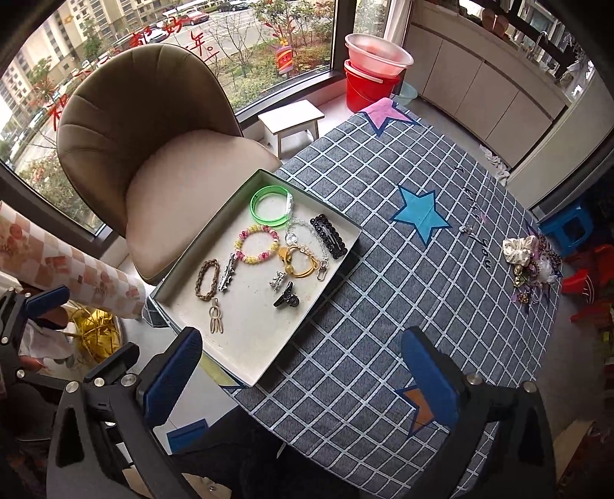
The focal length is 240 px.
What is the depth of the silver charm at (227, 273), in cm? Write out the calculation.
Physical size ≈ 6.4 cm
Opposite edges: (221, 292), (235, 255)
Size in the image = √((235 − 221)² + (292 − 255)²) = 40 px
Distance from the camera = focal length × physical size / size in the image = 240 × 6.4 / 40 = 38.4 cm
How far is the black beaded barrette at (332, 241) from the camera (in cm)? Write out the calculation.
Physical size ≈ 8.1 cm
Opposite edges: (316, 216), (342, 255)
Size in the image = √((342 − 316)² + (255 − 216)²) = 47 px
Distance from the camera = focal length × physical size / size in the image = 240 × 8.1 / 47 = 41.4 cm
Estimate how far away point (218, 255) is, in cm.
37.9
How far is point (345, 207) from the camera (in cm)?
41.0
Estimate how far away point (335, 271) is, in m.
0.375
